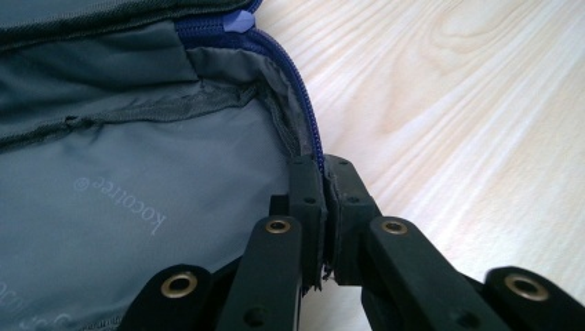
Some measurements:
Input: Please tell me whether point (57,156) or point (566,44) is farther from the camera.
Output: It would be point (566,44).
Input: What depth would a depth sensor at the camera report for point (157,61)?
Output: I'd say 14.8 cm.
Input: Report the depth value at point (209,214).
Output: It's roughly 12.5 cm from the lens.
